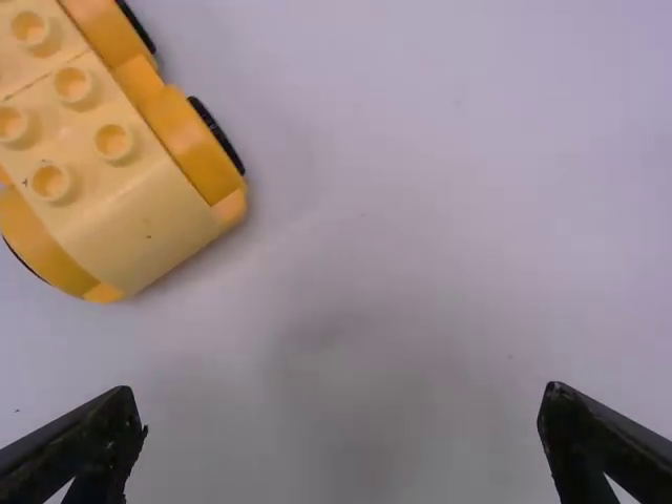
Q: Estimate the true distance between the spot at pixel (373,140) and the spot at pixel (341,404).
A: Roughly 8.8 centimeters in a straight line.
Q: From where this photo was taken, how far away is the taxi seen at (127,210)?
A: About 9.6 centimeters.
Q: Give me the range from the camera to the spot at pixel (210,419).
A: Its depth is about 12.8 centimeters.
